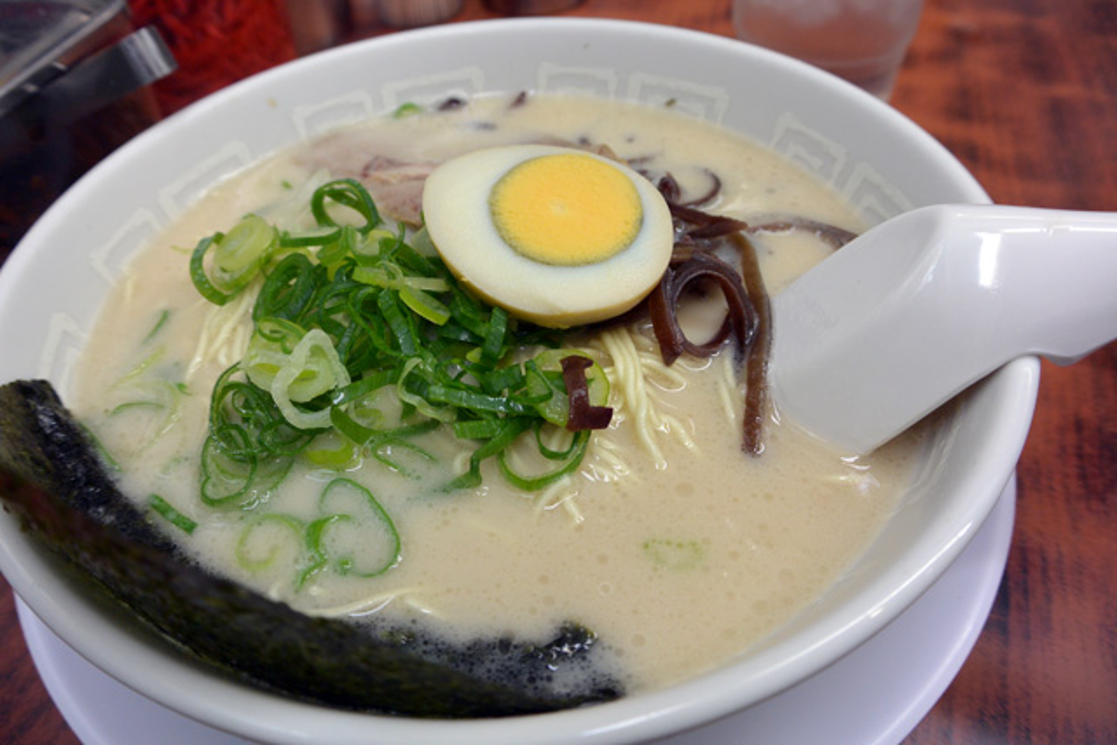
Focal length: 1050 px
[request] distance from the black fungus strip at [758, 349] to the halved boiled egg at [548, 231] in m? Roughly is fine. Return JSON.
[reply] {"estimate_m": 0.05}
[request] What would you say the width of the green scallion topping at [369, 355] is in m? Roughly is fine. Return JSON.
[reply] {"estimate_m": 0.09}
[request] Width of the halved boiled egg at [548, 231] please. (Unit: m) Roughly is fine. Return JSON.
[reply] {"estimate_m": 0.04}
